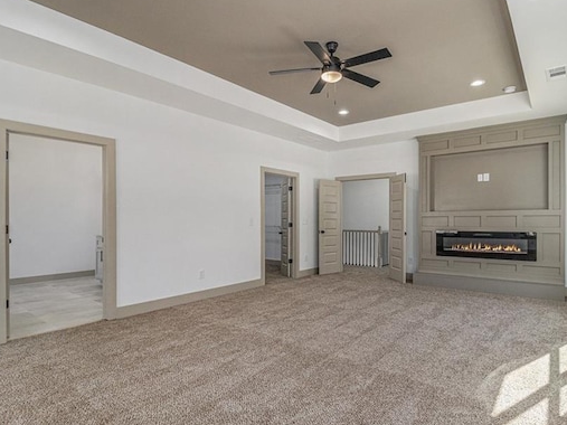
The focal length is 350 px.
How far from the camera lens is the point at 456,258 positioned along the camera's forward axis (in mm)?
5870

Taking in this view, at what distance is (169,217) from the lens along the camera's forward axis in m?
4.94

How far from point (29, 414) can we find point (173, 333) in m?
1.54

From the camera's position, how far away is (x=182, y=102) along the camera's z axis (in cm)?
475

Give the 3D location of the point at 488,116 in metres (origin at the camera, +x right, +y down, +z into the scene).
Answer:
(3.16, -1.47, 5.20)

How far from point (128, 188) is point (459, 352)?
13.7ft

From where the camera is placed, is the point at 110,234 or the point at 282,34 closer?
the point at 282,34

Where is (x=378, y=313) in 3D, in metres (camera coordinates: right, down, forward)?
(1.22, 1.29, 4.31)

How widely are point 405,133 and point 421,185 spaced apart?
1.00 m

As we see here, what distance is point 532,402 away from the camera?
2.18m

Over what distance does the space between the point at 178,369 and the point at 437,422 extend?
197 cm

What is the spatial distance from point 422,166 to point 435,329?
11.8 feet

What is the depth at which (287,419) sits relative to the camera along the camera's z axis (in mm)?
2082

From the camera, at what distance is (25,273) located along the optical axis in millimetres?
6788

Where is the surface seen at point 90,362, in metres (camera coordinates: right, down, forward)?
(-1.65, 1.29, 3.03)

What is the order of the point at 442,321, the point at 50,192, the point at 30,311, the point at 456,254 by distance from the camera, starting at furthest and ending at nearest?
the point at 50,192 > the point at 456,254 > the point at 30,311 > the point at 442,321

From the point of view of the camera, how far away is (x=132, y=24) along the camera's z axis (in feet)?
11.1

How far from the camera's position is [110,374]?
9.19 ft

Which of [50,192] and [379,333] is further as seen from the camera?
[50,192]

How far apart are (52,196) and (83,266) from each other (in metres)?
1.57

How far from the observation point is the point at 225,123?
574cm

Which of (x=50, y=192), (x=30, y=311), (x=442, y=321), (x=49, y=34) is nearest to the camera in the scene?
(x=49, y=34)
